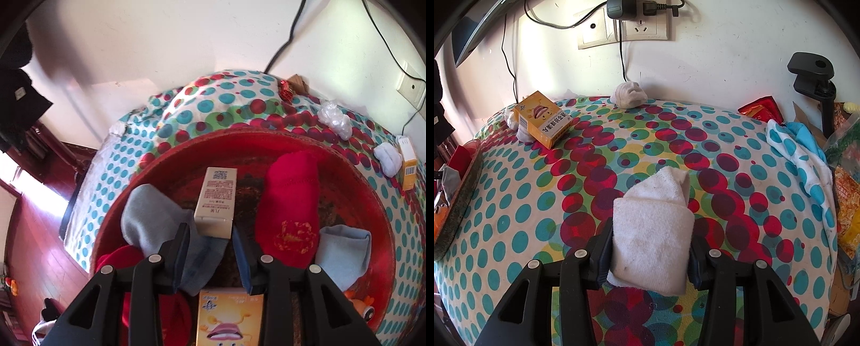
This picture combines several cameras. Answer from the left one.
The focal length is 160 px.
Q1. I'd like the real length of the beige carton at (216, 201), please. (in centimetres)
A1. 6.3 cm

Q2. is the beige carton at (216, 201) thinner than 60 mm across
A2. Yes

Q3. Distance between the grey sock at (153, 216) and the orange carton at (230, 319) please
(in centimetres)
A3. 10.3 cm

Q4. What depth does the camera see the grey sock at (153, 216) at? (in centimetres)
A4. 12.4 cm

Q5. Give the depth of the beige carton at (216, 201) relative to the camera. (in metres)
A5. 0.125 m

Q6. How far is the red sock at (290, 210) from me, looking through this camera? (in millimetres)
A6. 110 mm

